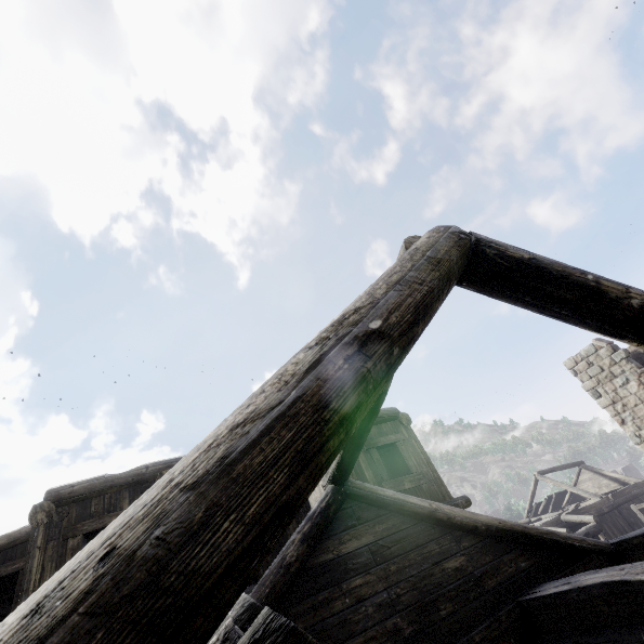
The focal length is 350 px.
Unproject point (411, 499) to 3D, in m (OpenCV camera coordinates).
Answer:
(1.56, 3.11, 6.00)

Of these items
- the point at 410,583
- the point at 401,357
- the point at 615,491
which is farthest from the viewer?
the point at 615,491

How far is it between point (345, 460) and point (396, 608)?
2109mm

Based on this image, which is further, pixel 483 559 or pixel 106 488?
pixel 106 488

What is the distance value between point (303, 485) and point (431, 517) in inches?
229

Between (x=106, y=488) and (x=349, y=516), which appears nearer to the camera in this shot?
(x=349, y=516)

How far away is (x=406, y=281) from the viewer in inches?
79.3

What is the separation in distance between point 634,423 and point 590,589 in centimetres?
1399

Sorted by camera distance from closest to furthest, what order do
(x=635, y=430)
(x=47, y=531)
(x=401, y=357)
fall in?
(x=401, y=357) → (x=47, y=531) → (x=635, y=430)

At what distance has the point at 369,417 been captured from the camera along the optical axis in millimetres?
4579

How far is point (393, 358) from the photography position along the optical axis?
1.70 meters

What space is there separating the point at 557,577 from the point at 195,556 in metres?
7.16

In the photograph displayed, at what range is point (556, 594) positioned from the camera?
450 cm

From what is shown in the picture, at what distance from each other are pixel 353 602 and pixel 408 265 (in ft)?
16.6

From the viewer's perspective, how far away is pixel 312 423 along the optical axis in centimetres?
123

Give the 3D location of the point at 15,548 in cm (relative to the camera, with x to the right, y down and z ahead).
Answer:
(-700, 519, 771)

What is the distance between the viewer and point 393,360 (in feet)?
5.59

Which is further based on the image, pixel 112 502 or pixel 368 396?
pixel 112 502

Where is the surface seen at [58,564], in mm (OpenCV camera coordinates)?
(-4754, 4398, 6101)

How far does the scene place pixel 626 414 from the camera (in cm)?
1451

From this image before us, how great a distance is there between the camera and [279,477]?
3.51 feet

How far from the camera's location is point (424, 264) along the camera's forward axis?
7.26 feet

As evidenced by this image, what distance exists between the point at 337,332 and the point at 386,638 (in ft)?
17.2
